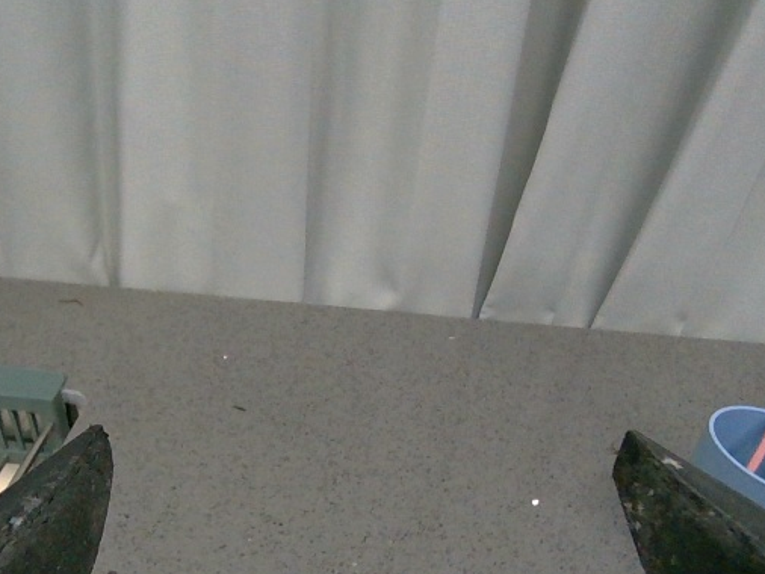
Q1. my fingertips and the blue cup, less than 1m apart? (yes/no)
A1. yes

